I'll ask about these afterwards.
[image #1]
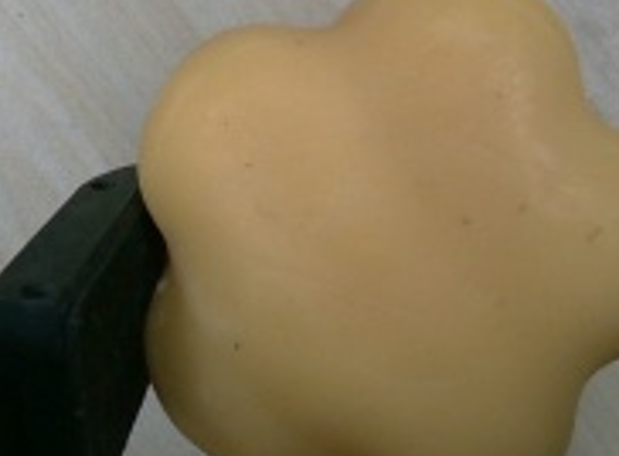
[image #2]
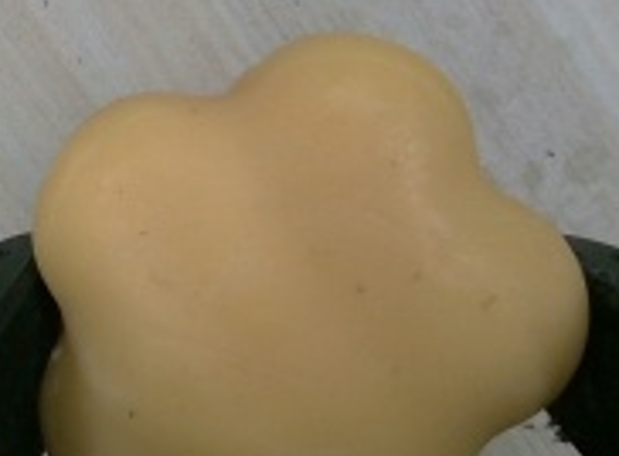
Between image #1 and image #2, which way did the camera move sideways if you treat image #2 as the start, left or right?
left
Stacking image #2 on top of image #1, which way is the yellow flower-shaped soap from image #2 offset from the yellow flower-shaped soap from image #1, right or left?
left
